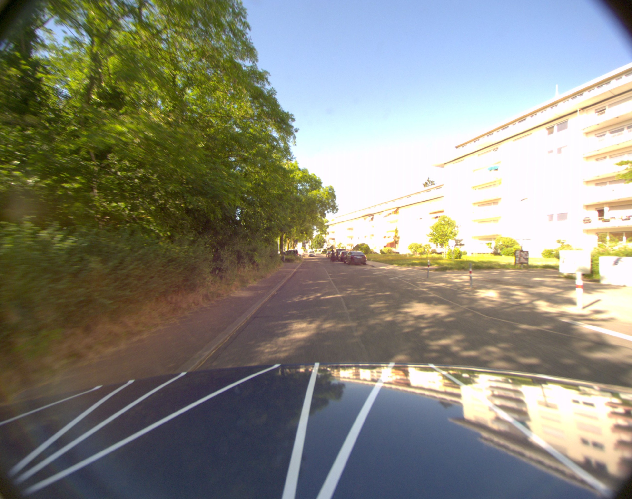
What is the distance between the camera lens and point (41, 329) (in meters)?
2.94

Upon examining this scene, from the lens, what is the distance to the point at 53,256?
9.96 feet

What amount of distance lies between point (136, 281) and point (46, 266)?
138 centimetres

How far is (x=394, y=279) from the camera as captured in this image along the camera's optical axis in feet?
45.3

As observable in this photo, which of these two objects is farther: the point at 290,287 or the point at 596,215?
the point at 596,215

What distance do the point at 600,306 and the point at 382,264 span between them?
740 inches

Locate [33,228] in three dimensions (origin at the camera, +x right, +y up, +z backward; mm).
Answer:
(-5109, 418, -3996)

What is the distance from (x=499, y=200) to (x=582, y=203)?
9.06 m

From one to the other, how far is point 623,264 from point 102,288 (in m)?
16.1

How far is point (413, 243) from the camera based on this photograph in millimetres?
51193

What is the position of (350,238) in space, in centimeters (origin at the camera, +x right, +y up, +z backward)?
(1170, 465, -7727)

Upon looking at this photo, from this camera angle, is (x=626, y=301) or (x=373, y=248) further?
(x=373, y=248)

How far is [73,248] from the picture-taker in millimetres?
3613

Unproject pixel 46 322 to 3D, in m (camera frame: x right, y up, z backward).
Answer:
(-3.70, -0.96, -3.04)

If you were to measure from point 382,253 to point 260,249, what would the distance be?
44.6 metres

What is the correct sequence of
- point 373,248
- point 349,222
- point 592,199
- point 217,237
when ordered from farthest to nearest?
point 349,222
point 373,248
point 592,199
point 217,237

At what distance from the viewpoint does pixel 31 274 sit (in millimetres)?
2766

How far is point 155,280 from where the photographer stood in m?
4.91

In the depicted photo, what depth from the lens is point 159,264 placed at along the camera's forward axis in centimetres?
492

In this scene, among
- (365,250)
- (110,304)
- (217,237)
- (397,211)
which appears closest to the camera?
(110,304)

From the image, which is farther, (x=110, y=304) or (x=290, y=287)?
(x=290, y=287)

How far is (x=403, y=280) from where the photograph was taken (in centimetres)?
1315

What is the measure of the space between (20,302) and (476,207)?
46.1 meters
